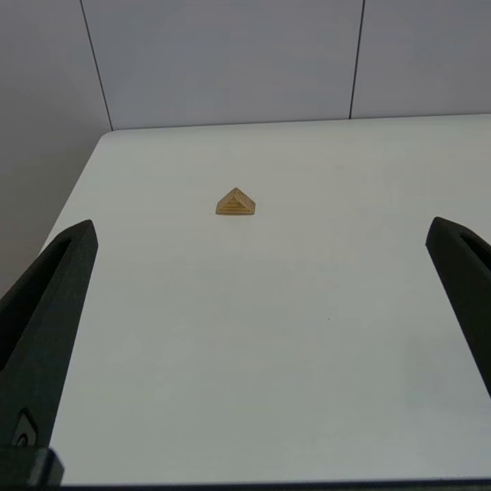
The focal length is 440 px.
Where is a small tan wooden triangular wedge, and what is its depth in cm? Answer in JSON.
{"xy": [234, 205], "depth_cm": 53.8}
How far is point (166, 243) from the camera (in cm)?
50.2
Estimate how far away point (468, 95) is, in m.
0.70
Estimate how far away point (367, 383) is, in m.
0.36
